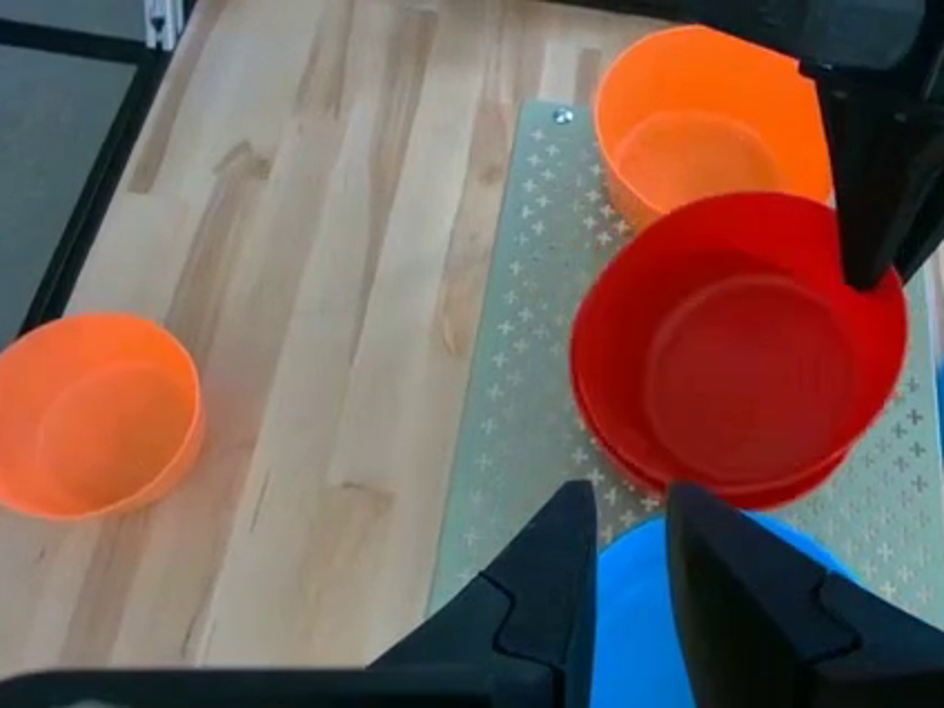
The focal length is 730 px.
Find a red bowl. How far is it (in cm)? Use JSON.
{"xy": [738, 357], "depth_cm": 30.9}
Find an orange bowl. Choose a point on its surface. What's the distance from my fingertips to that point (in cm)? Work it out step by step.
Where the fingertips would meet: at (647, 522), depth: about 10.9 cm
Orange bowl: at (83, 421), depth: about 42.8 cm
Ahead = object depth - fingertip depth = 42.8 - 10.9 = 31.9 cm
Right of the fingertips: about -30.3 cm
Down from the fingertips: about -0.4 cm
Straight-line distance = sqrt(ahead^2 + right^2 + down^2) = sqrt(31.9^2 + (-30.3)^2 + (-0.4)^2) = 44.0 cm
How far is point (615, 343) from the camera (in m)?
0.298
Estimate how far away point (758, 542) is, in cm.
8.4
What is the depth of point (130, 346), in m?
0.425
